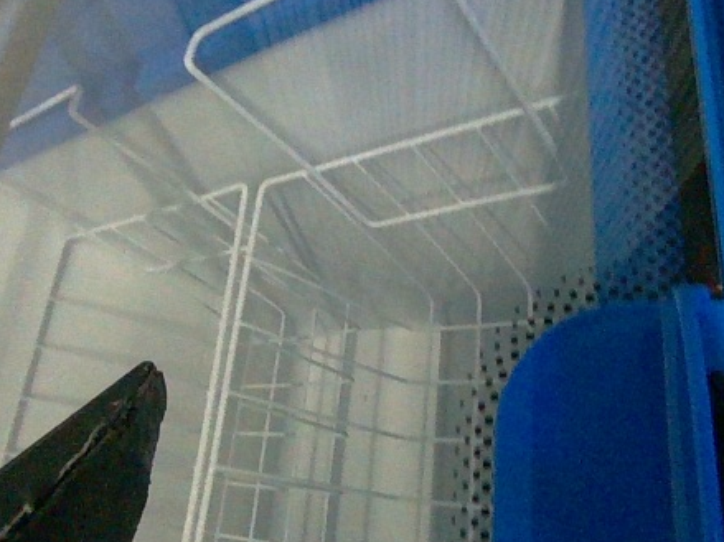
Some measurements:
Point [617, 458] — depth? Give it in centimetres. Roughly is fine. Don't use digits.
ten centimetres
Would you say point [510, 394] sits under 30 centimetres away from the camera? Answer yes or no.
yes
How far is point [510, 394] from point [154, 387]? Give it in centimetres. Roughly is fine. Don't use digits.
six centimetres
